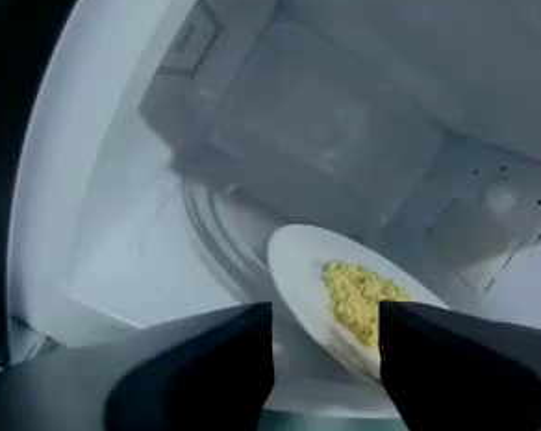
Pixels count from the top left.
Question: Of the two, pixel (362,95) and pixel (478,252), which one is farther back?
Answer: pixel (362,95)

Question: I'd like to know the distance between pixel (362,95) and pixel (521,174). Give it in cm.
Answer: 20.8cm

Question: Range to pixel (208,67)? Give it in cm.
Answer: 25.1cm

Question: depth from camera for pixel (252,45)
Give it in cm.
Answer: 27.5cm

